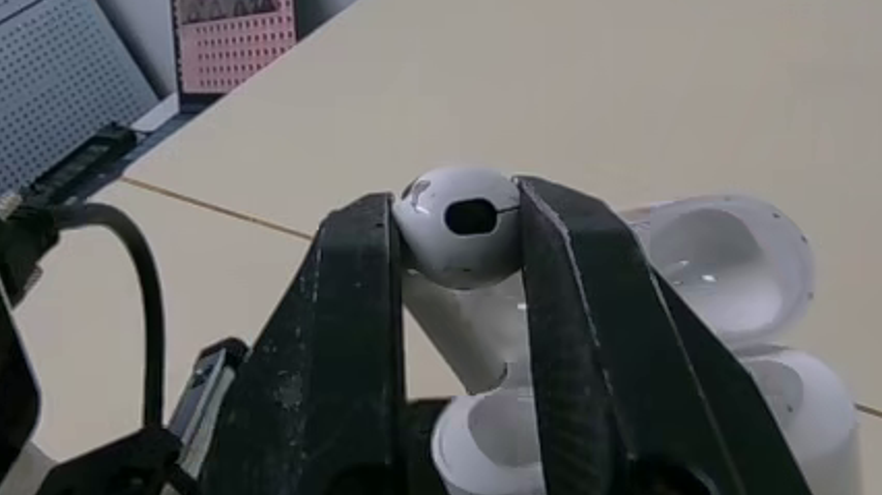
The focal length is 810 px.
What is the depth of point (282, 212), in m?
0.511
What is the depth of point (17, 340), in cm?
13.5
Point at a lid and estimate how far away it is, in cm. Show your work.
Pixel: (738, 259)
Endpoints: (684, 199), (792, 322)
Span in the image = √((792 - 684)² + (322 - 199)²) = 164 px
Physical span ≈ 2.0 cm
Distance from the camera = focal length · physical span / span in the image = 810 · 2.0 / 164 = 9.9 cm
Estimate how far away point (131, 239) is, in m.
0.210
